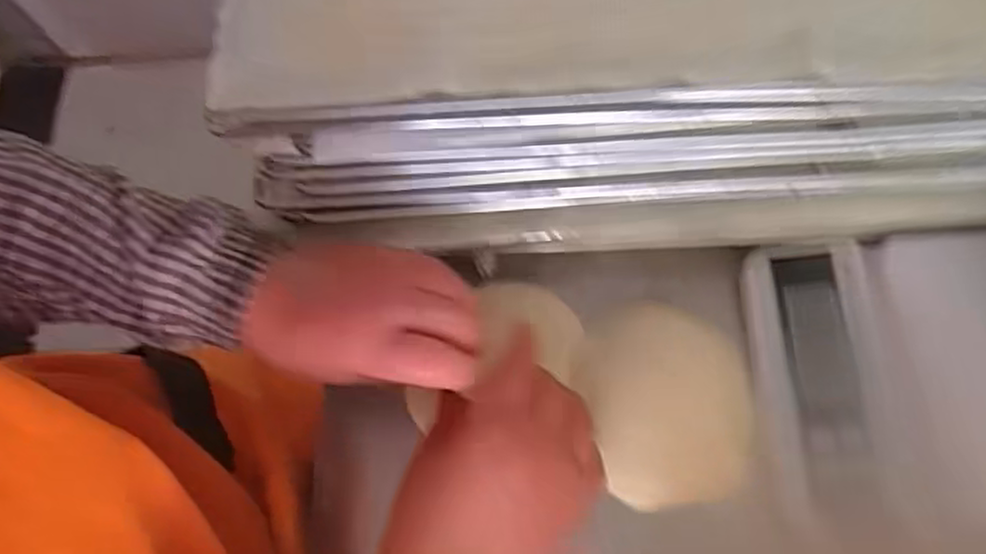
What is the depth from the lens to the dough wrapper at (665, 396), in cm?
41.3
